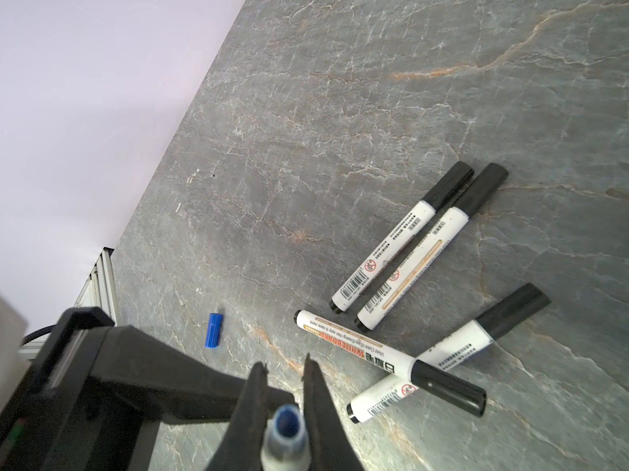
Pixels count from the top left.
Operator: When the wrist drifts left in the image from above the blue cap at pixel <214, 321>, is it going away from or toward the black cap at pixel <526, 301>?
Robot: away from
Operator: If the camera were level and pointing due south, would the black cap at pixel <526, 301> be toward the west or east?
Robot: west
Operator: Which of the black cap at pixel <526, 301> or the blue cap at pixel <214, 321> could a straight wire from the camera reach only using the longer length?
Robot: the blue cap
